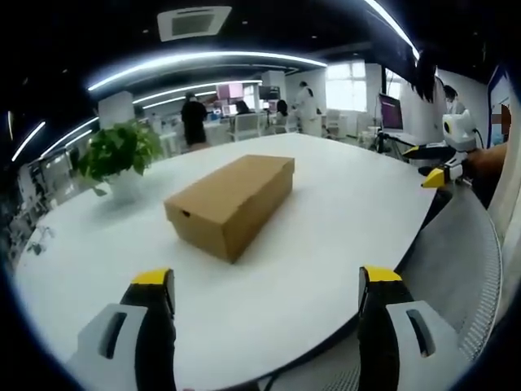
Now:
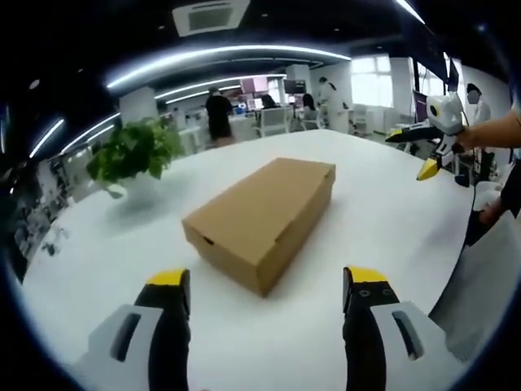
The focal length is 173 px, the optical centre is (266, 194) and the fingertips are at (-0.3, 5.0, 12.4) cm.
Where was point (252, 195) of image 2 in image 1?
[222, 180]
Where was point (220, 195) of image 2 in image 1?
[195, 183]
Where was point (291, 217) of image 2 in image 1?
[252, 192]
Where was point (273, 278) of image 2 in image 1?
[239, 246]
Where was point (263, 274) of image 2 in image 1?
[228, 235]
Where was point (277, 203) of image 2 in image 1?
[241, 184]
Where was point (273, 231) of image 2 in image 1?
[237, 202]
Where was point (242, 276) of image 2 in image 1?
[212, 245]
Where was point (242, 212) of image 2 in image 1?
[213, 191]
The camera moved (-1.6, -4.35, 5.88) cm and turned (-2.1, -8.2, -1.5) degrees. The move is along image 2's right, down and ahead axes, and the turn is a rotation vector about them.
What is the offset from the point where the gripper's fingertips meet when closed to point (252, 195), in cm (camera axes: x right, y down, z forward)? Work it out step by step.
Same point in image 1: (222, 180)
Lens distortion: small
Without the rotation = (222, 180) rotated by (2.1, 8.2, 1.5) degrees = (248, 173)
Disparity in y = 173 - 195 = -22 px
Pixels from centre = 173 - 194 = -21 px
Depth = (focal length * move down - pixels from centre * move ahead) / disparity = (173 * (-4.35) - (-21) * 5.88) / (-22) = (-752.55 - (-123.48)) / (-22) = -629.07 / (-22) = 28.6 cm
Right of the camera = (x - centre x) * depth / focal length = (252 - 266) * 28.6 / 173 = -2.3 cm
Down from the camera = (y - centre y) * depth / focal length = (195 - 194) * 28.6 / 173 = 0.2 cm
From the fingertips = (right, down, depth) - fingertips = (-2.3, 0.2, 28.6) - (-0.3, 5.0, 12.4) = (-2.0, -4.8, 16.2) cm
Is that point where the fingertips would close? no
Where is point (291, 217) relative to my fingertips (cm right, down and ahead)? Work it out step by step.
Same point in image 1: (252, 192)
Lens distortion: small
Without the rotation = (252, 192) rotated by (2.1, 8.2, 1.5) degrees = (277, 186)
Disparity in y = 186 - 217 = -31 px
Pixels from centre = 186 - 194 = -8 px
Depth = (focal length * move down - pixels from centre * move ahead) / disparity = (173 * (-4.35) - (-8) * 5.88) / (-31) = (-752.55 - (-47.04)) / (-31) = -705.51 / (-31) = 22.8 cm
Right of the camera = (x - centre x) * depth / focal length = (291 - 266) * 22.8 / 173 = 3.3 cm
Down from the camera = (y - centre y) * depth / focal length = (217 - 194) * 22.8 / 173 = 3.0 cm
From the fingertips = (right, down, depth) - fingertips = (3.3, 3.0, 22.8) - (-0.3, 5.0, 12.4) = (3.6, -2.0, 10.4) cm
Is that point where the fingertips would close? no
